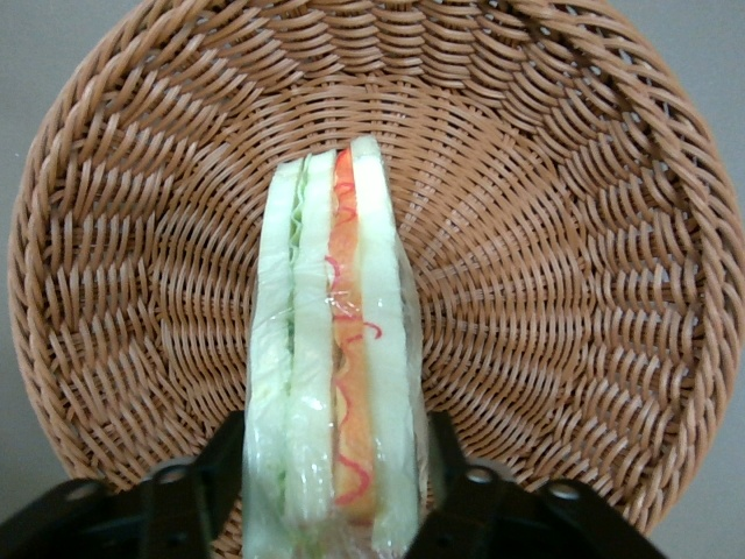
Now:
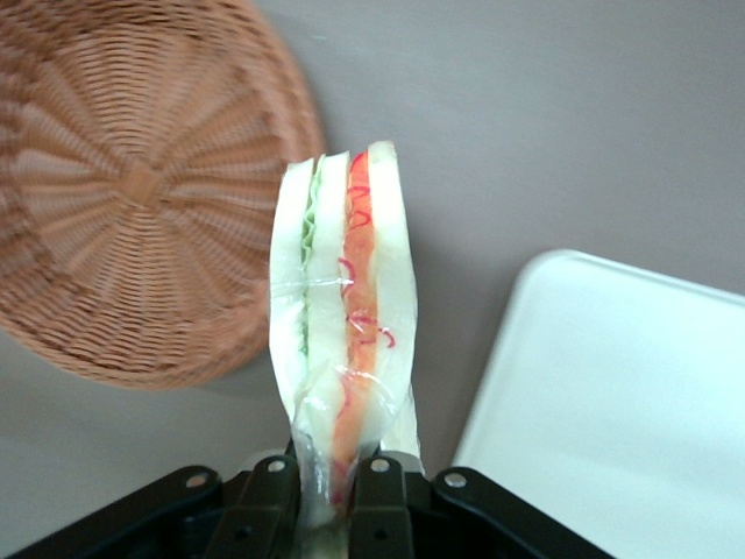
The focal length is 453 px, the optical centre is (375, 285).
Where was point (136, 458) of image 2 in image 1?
out of view
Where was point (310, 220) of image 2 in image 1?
moved
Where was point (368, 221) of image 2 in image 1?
moved
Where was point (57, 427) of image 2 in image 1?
out of view
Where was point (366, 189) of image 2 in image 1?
moved
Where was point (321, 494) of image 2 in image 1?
moved
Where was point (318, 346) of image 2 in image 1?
moved
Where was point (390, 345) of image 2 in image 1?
moved
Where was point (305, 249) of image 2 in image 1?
moved
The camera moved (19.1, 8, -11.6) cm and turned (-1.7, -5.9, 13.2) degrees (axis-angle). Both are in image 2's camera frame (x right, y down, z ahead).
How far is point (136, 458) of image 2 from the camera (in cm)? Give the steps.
In image 1: out of view, so can't triangulate
Depth ~ 41.4 cm
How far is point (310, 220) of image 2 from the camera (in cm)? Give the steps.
In image 1: it moved, so can't triangulate
Depth ~ 16.4 cm
